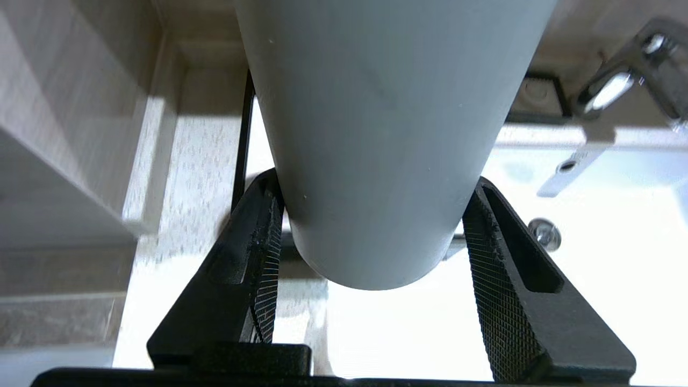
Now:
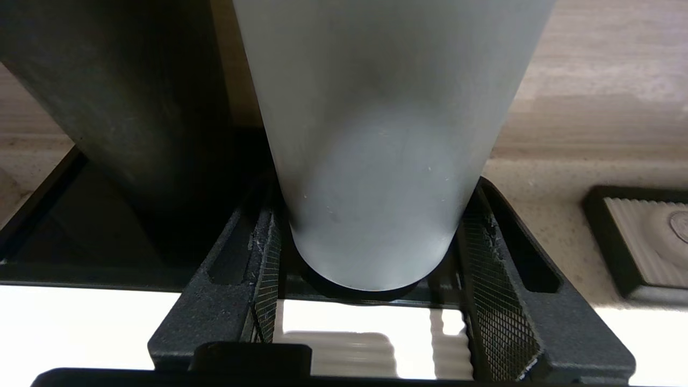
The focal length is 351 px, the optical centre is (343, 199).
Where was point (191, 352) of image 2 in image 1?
on the gripper
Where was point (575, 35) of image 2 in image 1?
out of view
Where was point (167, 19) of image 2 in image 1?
out of view
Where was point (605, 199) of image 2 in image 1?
hidden
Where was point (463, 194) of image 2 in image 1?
on the gripper
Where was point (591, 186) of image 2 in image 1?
hidden
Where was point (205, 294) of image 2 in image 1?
on the gripper
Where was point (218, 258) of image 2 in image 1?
on the gripper
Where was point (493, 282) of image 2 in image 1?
on the gripper
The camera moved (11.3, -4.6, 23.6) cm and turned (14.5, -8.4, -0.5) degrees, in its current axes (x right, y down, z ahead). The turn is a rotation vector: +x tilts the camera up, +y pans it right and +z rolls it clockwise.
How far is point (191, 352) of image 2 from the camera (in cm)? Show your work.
In image 1: it moves with the camera, so can't triangulate
Depth ≈ 7.4 cm
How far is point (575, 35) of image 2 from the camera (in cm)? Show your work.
In image 1: out of view, so can't triangulate
Depth ≈ 18.4 cm
